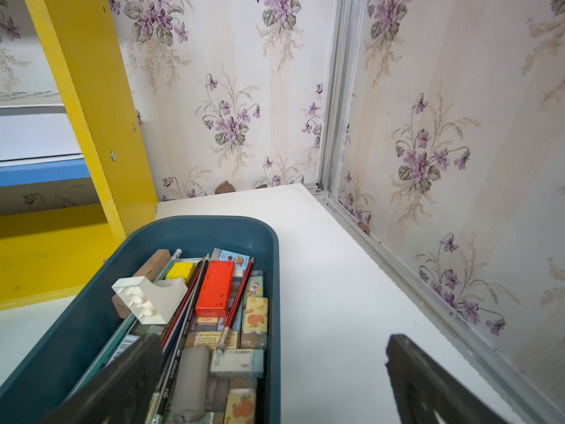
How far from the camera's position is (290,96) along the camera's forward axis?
481 mm

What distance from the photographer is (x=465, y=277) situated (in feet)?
1.06

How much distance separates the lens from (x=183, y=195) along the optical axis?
490 millimetres

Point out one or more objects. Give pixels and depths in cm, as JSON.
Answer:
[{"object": "blue tray", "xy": [184, 227], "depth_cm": 28.5}]

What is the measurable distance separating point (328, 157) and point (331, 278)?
31.4cm

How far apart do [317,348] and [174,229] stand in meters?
0.20

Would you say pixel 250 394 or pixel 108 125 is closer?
pixel 250 394

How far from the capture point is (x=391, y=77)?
0.39m

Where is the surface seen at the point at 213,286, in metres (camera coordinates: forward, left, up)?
(0.237, 0.070, -0.070)

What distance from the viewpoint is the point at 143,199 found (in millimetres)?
337

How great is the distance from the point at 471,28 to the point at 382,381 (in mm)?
364

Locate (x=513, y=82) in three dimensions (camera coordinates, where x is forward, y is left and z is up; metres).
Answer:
(0.258, -0.236, 0.124)

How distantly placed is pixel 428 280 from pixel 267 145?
36.7 cm

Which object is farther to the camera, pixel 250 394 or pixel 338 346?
pixel 338 346

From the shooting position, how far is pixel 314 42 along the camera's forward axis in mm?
452

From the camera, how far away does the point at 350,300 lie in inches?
10.93

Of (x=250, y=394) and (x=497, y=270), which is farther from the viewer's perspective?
(x=497, y=270)

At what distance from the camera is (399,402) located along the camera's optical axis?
3.47 inches
